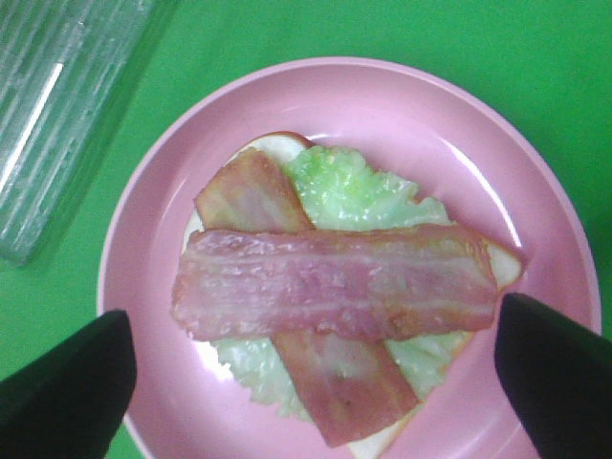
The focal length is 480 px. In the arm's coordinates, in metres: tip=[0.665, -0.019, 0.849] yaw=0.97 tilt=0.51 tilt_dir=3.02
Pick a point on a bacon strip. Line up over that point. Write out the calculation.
Bacon strip: pixel (400, 282)
Where the gripper would land: (349, 303)
Offset right in the image ≈ 0.021 m
Offset up in the image ≈ 0.008 m
Image right, in the arm's axes = (cos(yaw), sin(yaw)) = (cos(0.97), sin(0.97)) = (0.565, 0.825)
Image up, in the arm's axes = (-sin(yaw), cos(yaw)) = (-0.825, 0.565)
Move = offset right × image right + offset up × image up = 0.021 × (0.565, 0.825) + 0.008 × (-0.825, 0.565) = (0.005, 0.022) m
Target = tip + move = (0.665, -0.019) + (0.005, 0.022) = (0.670, 0.003) m
Distance to move = √(0.005² + 0.022²) = 0.023 m
Already lined up (within 0.02 m)? 0.023 ≥ 0.02, so no
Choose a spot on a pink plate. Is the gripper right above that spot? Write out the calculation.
Pink plate: pixel (419, 128)
Where the gripper would land: (349, 303)
Offset right in the image ≈ 0.029 m
Offset up in the image ≈ 0.074 m
Image right, in the arm's axes = (cos(yaw), sin(yaw)) = (cos(0.97), sin(0.97)) = (0.565, 0.825)
Image up, in the arm's axes = (-sin(yaw), cos(yaw)) = (-0.825, 0.565)
Move = offset right × image right + offset up × image up = 0.029 × (0.565, 0.825) + 0.074 × (-0.825, 0.565) = (-0.045, 0.066) m
Target = tip + move = (0.665, -0.019) + (-0.045, 0.066) = (0.620, 0.047) m
Distance to move = √((-0.045)² + 0.066²) = 0.080 m
Lined up (within 0.02 m)? 0.080 ≥ 0.02, so no
